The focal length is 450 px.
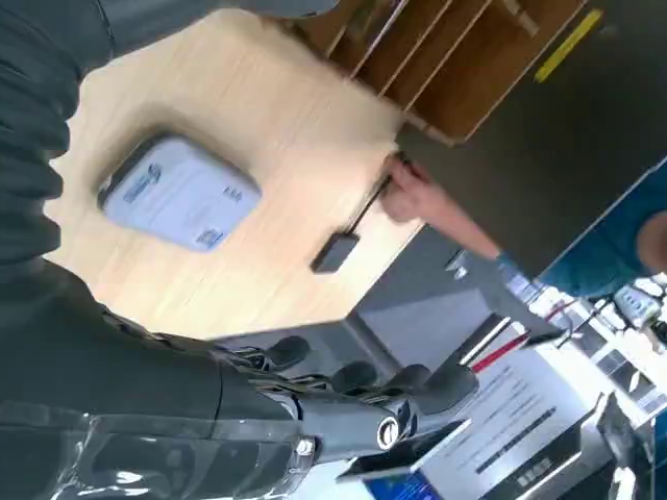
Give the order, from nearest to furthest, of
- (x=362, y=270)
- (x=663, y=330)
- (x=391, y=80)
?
(x=391, y=80), (x=362, y=270), (x=663, y=330)

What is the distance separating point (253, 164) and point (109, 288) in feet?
0.58

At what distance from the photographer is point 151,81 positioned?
1.052ft

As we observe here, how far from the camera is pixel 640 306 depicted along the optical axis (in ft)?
11.48

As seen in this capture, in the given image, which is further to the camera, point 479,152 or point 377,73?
point 479,152

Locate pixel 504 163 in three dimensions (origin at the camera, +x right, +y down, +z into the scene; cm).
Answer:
(16.4, -8.3, 42.0)

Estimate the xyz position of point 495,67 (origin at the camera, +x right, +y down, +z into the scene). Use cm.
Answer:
(12.6, -14.2, 34.2)

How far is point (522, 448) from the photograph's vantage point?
5.85 m

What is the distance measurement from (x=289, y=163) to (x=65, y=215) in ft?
0.67

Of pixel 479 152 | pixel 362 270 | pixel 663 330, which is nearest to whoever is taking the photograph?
pixel 479 152

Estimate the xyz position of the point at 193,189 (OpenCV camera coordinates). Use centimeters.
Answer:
(-11.4, -5.0, 38.0)

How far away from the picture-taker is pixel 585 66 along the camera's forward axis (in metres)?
0.39

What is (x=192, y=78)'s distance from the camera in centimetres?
33.7

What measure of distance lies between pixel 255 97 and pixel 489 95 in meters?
0.19

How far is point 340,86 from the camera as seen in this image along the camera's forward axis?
17.06 inches

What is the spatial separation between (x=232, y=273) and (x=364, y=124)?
0.757ft

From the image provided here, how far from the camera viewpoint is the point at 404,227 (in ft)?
2.50

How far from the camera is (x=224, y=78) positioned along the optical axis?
0.35 metres

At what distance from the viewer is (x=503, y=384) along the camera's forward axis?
20.006ft

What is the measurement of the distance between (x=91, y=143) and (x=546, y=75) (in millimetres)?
387

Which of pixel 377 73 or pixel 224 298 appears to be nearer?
pixel 377 73

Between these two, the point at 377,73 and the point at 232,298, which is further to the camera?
the point at 232,298

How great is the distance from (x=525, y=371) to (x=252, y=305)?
6.20m
